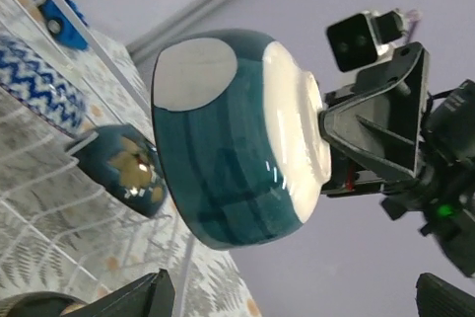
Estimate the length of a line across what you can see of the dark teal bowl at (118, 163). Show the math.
True span ≈ 7.2 cm
Opposite edges: (105, 189), (145, 137)
Span in pixels = √((145 - 105)² + (189 - 137)²) = 66 px
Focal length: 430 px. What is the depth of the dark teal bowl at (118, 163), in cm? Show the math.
Depth = focal length · true span / span in pixels = 430 · 7.2 / 66 = 46.9 cm
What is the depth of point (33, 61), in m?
0.377
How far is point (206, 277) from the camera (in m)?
0.706
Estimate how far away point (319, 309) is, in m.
0.893
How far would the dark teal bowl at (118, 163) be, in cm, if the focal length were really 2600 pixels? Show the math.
Depth = focal length · true span / span in pixels = 2600 · 7.2 / 66 = 283.6 cm
